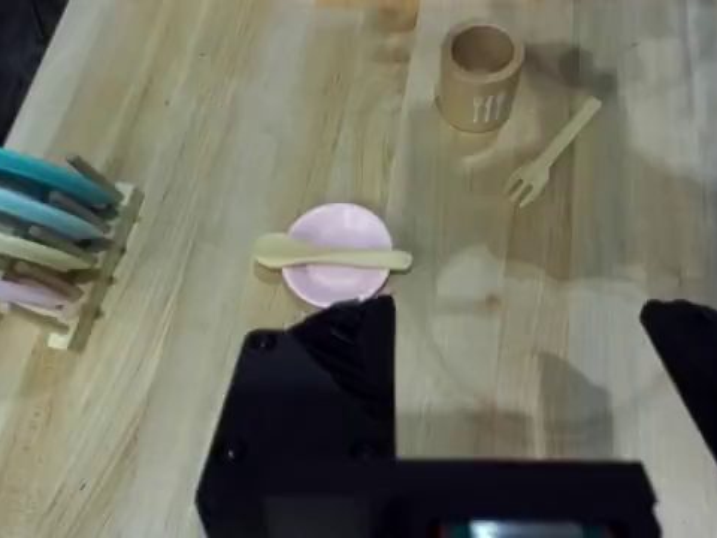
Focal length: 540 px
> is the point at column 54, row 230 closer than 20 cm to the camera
Nope
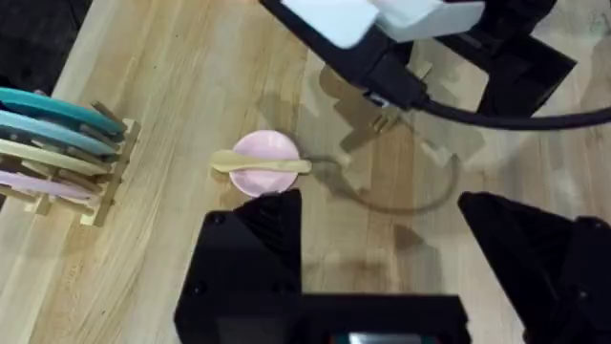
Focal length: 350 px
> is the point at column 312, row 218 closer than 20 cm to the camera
Nope
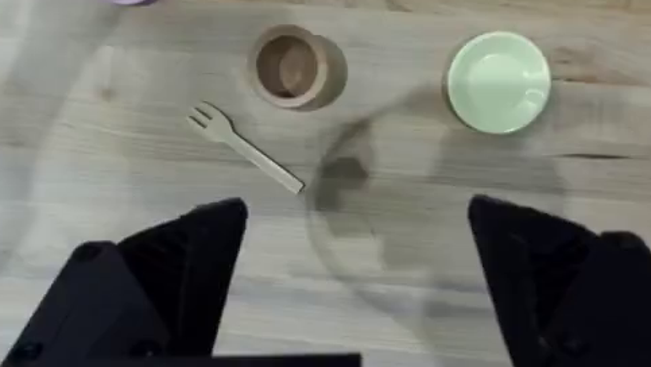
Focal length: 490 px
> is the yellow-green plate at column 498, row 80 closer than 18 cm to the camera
Nope
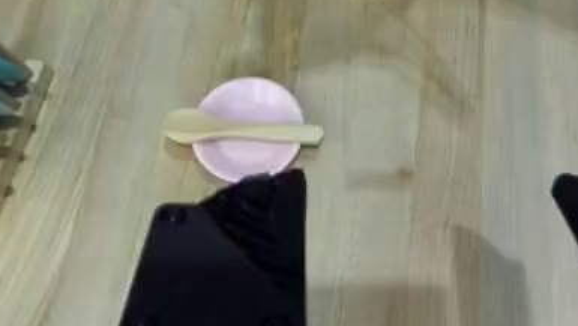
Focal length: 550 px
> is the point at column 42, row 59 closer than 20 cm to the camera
Nope
